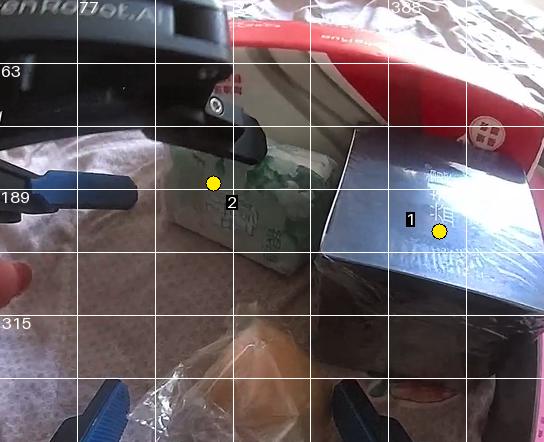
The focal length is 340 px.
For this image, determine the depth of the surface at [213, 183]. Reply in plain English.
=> I'd say 138 mm.
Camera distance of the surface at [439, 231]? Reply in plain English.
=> The depth is 91 mm.
